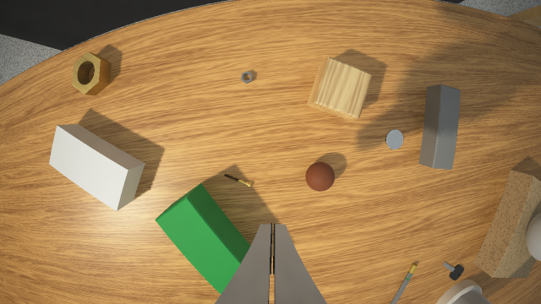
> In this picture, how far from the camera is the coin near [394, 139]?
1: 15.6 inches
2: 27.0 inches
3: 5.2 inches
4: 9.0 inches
4
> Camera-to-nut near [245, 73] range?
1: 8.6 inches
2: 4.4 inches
1
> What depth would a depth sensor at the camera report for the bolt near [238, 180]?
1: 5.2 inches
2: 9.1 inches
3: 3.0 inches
2
